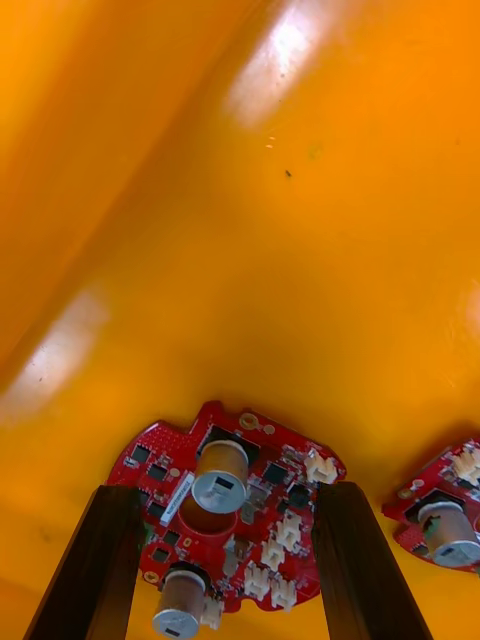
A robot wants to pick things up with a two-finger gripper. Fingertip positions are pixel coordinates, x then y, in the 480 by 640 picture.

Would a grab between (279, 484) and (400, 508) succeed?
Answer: No

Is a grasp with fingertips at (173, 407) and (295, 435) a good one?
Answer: No

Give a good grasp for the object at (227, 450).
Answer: [[167, 448], [283, 476]]

